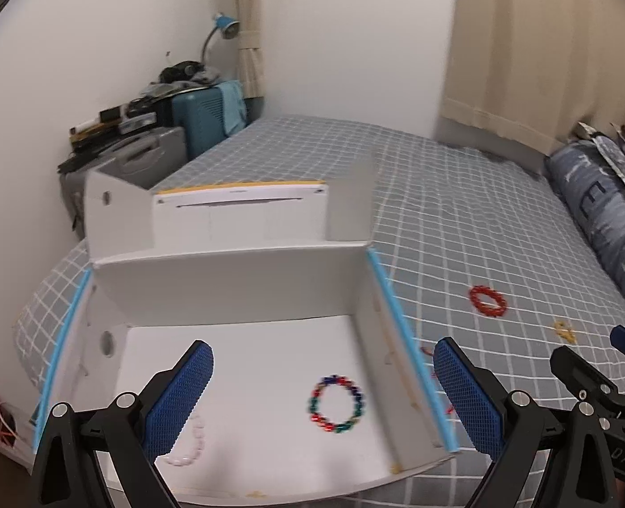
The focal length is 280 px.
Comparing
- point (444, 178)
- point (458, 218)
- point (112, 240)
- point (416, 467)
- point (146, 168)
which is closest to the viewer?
point (416, 467)

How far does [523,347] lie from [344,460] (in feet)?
1.071

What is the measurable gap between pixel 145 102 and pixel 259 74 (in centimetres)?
54.6

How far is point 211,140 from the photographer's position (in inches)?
39.53

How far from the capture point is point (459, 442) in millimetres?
222

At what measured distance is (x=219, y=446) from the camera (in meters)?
0.223

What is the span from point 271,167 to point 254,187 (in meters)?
0.368

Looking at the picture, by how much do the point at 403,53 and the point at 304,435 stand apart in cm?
131.1

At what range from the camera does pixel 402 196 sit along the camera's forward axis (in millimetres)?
730

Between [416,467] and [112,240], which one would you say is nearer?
[416,467]

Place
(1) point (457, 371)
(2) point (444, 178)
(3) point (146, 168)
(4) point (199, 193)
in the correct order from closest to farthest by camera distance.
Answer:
(1) point (457, 371) → (4) point (199, 193) → (3) point (146, 168) → (2) point (444, 178)

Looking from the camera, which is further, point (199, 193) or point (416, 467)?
point (199, 193)

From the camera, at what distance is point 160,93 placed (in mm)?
782

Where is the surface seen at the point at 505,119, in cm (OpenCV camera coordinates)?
(76.8, -55.6, 80.3)

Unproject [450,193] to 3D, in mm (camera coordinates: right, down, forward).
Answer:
(431, -194, 773)

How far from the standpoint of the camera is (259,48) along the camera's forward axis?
3.315 ft

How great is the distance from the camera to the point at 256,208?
1.650ft

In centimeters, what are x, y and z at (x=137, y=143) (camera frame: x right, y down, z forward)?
(-57.3, -36.8, 70.9)

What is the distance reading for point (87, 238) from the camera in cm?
24.5

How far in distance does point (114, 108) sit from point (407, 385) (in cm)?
106.9

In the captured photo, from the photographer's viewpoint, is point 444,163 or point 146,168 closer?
point 146,168

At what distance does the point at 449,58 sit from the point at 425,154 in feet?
1.489

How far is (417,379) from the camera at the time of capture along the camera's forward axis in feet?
0.618
